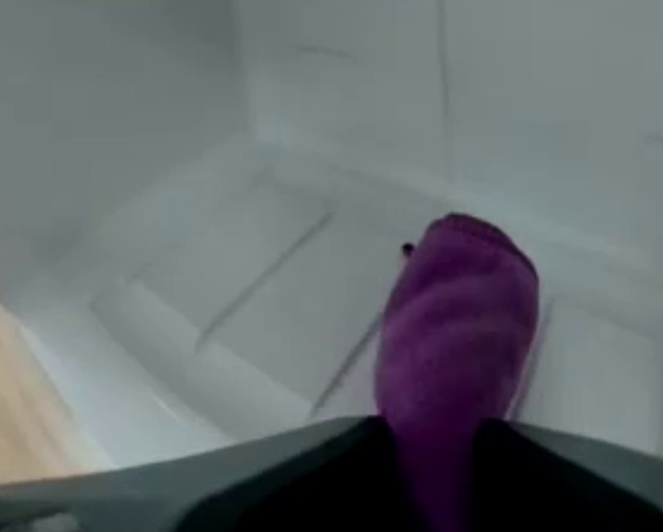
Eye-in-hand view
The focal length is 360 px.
Checking: how far is the purple cloth at pixel 456,330 from the spot at 423,3 (cm)? Just the number.
=> 14.8
I'd like the distance from the camera to the purple cloth at pixel 456,330. (Unit: cm) Just the number.
=> 9.1
From the viewpoint of this shot, is the spot at 606,234 under 32 centimetres away?
=> yes
Along the viewing direction, how far away is the spot at 549,249 (cm)? Just the number.
=> 16.2
